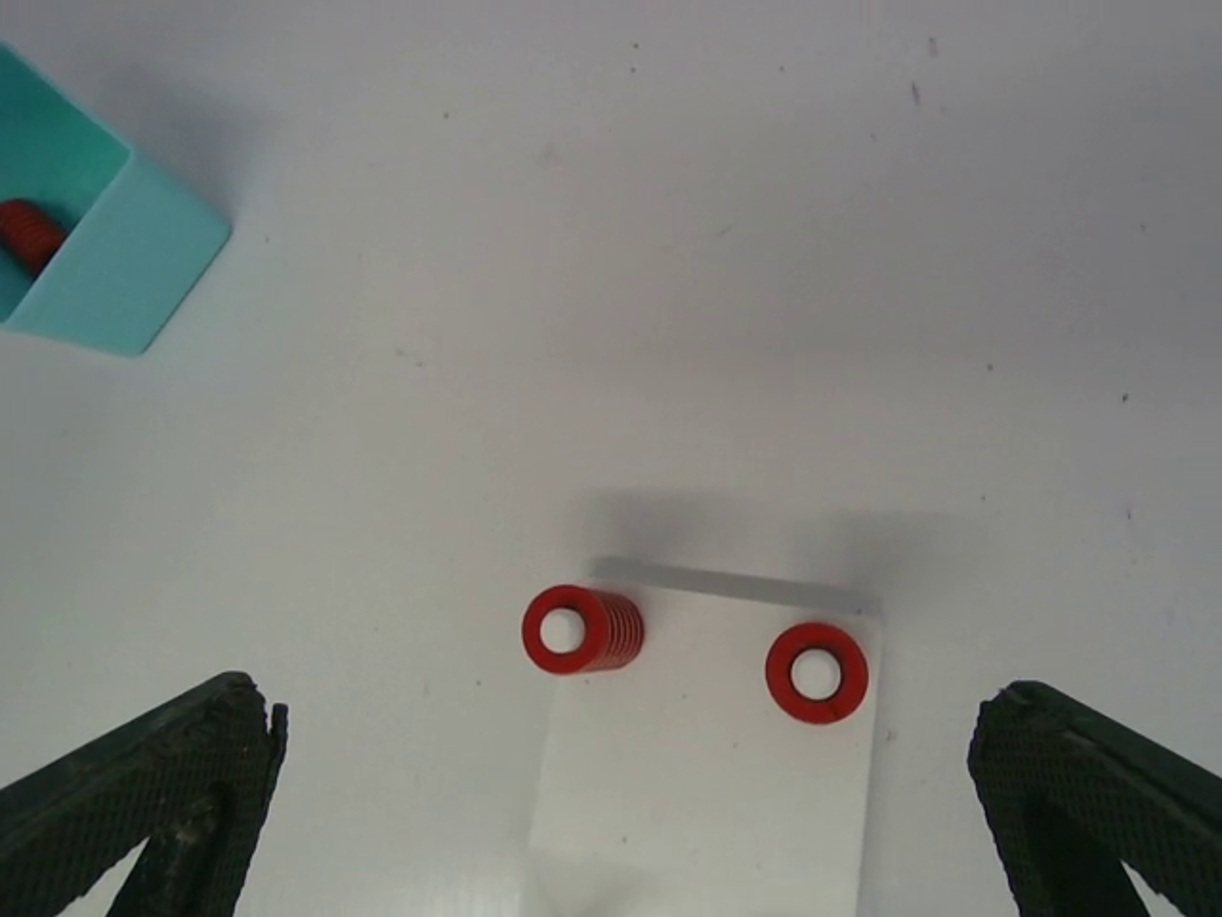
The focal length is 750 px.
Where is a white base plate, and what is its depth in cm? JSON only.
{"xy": [690, 803], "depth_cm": 27.3}
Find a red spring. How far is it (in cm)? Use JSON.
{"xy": [613, 621], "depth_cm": 25.4}
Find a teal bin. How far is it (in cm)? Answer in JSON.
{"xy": [146, 237], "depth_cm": 37.6}
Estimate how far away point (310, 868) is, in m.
0.322
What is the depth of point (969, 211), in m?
0.308
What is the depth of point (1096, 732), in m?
0.073
